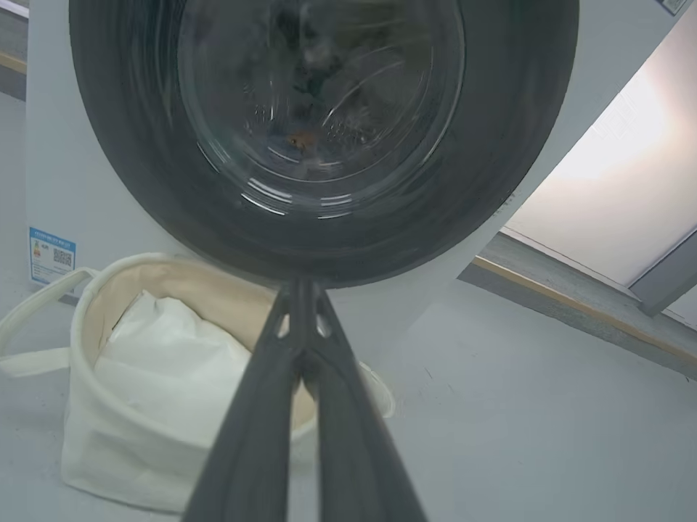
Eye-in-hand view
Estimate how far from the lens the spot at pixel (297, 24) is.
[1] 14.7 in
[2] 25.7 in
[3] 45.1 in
1
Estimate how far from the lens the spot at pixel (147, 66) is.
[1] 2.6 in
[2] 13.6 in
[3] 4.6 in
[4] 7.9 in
2
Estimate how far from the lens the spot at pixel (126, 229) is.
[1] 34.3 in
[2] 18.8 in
2
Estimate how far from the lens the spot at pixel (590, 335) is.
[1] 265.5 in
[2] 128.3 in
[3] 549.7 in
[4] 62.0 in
4
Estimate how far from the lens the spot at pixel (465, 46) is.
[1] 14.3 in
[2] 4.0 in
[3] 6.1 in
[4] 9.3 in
1
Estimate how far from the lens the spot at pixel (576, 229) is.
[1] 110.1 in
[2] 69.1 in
2
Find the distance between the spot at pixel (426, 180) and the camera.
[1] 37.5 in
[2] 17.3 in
2
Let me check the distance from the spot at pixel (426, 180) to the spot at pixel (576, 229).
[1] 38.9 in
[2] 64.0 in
2
